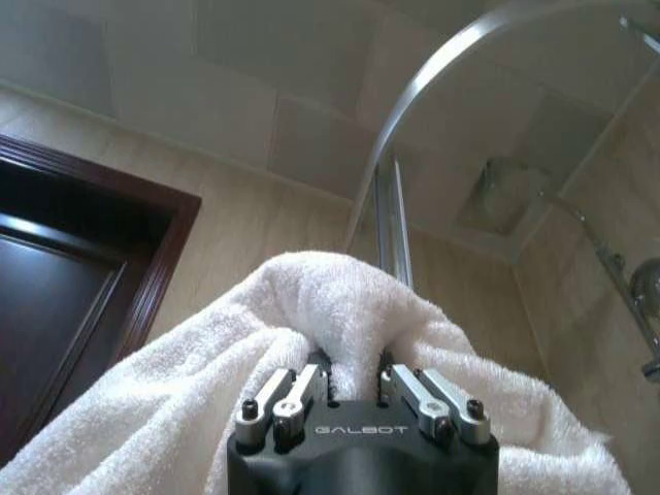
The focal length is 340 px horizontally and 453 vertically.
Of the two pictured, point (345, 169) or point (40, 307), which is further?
point (345, 169)

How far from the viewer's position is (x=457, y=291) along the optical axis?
1416 mm

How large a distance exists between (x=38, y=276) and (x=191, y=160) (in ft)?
1.958

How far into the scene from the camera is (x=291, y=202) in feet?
4.675

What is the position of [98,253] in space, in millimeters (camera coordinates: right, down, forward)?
(-829, 3, 1175)

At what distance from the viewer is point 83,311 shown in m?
1.047

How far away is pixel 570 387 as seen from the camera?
1.208 meters

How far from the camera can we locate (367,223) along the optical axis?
1.046 metres

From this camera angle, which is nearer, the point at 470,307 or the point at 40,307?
the point at 40,307

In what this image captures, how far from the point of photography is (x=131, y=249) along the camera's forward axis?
121.6cm

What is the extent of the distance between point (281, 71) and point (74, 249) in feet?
2.847

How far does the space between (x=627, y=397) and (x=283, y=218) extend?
124.3cm

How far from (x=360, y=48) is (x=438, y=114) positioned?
34.4 cm

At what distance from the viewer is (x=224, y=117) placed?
1342 mm

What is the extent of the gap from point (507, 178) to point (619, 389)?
1.988 ft

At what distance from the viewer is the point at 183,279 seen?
1.083 meters

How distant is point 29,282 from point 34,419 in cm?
38.1

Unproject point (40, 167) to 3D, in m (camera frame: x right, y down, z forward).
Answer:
(-0.997, -0.216, 1.136)

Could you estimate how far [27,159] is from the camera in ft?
3.732

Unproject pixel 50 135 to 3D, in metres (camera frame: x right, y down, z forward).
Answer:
(-1.074, -0.332, 1.264)
